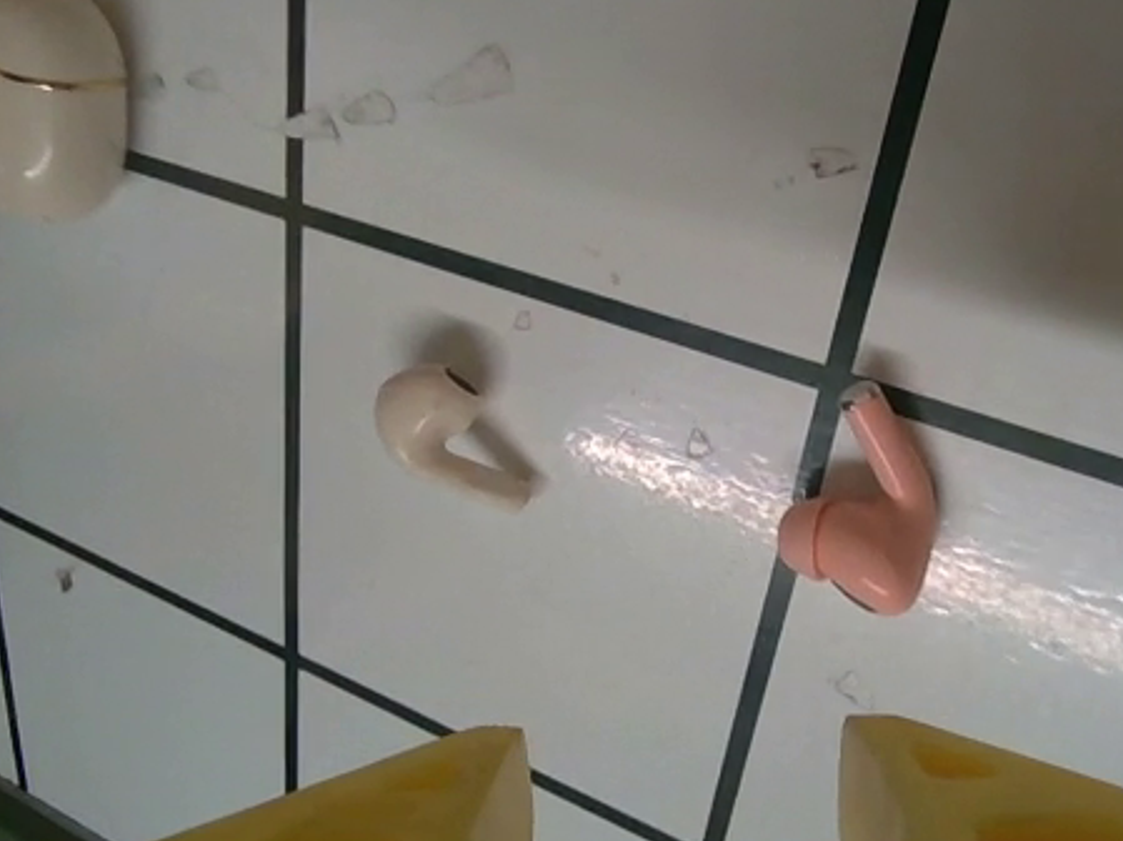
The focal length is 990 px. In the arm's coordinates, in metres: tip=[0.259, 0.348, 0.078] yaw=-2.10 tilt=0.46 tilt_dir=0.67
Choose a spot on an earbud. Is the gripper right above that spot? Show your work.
Earbud: pixel (869, 529)
Spot straight below the gripper: (835, 546)
Gap right in the picture ≈ 0.004 m
Gap up in the picture ≈ 0.003 m
Picture right, in the arm's axes = (cos(yaw), sin(yaw)) = (cos(-2.10), sin(-2.10)) = (-0.505, -0.863)
Picture up, in the arm's axes = (-sin(yaw), cos(yaw)) = (0.863, -0.505)
Move = gap right × picture right + gap up × picture up = 0.004 × (-0.505, -0.863) + 0.003 × (0.863, -0.505) = (0.001, -0.005) m
Goal = tip + move = (0.259, 0.348) + (0.001, -0.005) = (0.260, 0.343) m
Distance to move = √(0.001² + (-0.005)²) = 0.005 m
Lined up (within 0.02 m)? 0.005 < 0.02, so yes
